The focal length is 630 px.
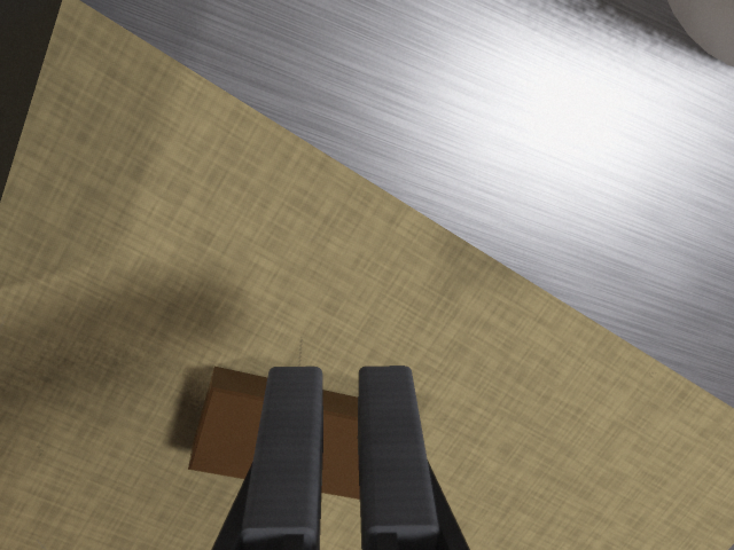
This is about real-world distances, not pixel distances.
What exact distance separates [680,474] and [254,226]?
0.171m

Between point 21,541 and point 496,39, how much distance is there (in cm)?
19.8

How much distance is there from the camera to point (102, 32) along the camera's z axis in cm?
15.0

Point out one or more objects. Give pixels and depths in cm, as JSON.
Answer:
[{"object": "block", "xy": [240, 425], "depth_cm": 17.2}]

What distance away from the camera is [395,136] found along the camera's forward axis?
0.169 metres

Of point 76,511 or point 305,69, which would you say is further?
point 76,511

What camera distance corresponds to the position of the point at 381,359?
0.617 feet

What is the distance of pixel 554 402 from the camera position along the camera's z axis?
0.203m

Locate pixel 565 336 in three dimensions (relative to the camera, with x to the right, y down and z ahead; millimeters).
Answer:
(62, 19, 196)

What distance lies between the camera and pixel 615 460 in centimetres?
21.4

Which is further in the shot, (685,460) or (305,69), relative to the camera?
(685,460)

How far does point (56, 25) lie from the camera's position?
148mm

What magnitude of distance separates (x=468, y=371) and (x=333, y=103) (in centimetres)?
9.0

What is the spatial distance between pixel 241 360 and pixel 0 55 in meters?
0.096

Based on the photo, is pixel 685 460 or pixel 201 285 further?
pixel 685 460

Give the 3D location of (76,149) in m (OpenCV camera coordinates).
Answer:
(-0.072, -0.031, 0.157)

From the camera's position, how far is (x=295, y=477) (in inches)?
3.66

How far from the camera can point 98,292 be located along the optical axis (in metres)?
0.168
